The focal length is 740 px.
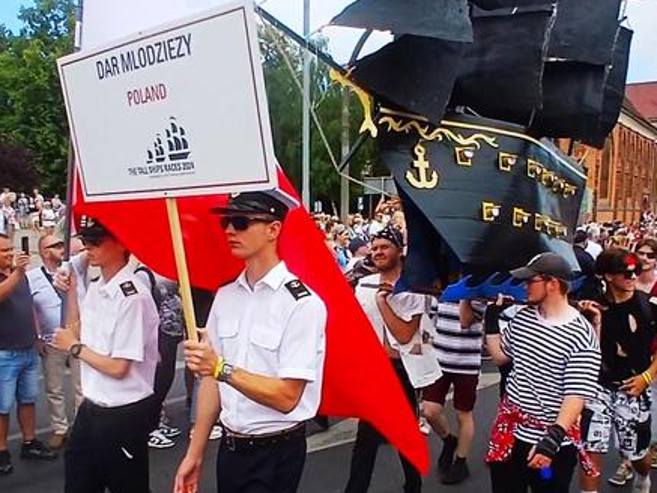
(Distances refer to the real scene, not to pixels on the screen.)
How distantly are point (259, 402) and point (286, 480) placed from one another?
0.40 metres

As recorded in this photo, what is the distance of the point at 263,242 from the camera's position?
9.38ft

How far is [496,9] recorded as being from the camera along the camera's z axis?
4.08 meters

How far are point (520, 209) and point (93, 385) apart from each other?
232 cm

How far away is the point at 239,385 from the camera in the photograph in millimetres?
2634

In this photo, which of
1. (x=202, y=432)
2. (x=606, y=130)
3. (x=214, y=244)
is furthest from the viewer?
(x=606, y=130)

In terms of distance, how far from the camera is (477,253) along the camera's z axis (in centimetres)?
376

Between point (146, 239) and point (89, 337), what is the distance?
584mm

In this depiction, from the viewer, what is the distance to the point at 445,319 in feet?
17.3

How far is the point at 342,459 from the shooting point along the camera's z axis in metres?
5.85

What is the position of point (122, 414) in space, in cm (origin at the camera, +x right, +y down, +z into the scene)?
(-94, 77, 348)

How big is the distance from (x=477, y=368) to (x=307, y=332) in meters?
2.71

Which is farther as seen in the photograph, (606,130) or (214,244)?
(606,130)

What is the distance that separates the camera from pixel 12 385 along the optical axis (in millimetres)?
5836

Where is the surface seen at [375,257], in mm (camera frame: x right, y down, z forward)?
(311, 75, 4915)

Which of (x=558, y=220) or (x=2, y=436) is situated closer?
(x=558, y=220)

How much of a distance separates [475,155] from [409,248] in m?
0.61

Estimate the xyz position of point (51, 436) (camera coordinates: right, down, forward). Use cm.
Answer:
(-230, 159, 637)

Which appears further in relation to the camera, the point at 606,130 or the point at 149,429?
the point at 606,130

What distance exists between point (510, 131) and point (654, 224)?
35.9 meters

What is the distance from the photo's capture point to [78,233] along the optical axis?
3654mm

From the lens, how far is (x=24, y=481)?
548cm

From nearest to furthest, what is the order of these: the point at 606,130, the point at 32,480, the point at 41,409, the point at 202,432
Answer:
the point at 202,432
the point at 606,130
the point at 32,480
the point at 41,409
